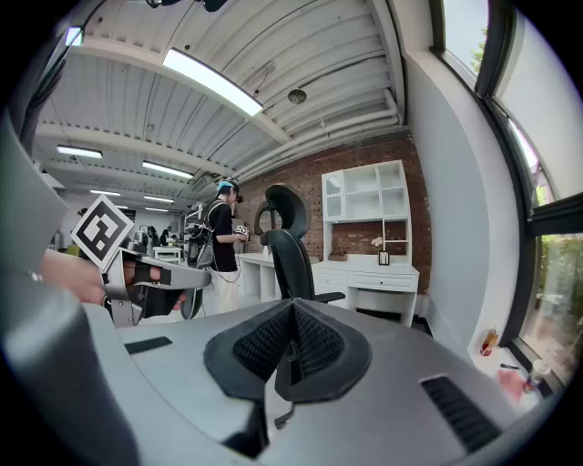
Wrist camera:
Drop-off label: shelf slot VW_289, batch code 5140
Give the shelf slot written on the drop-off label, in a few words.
Shelf slot VW_289
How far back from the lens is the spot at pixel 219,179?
about 3.51 m
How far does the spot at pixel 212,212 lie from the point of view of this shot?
about 1.09 m
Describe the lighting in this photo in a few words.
Bright, with daylight and ceiling lights
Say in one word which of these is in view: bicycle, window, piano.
Window
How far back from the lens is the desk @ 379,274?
about 1.04 m
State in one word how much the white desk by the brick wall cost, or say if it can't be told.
Unknown
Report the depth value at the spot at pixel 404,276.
about 0.93 m
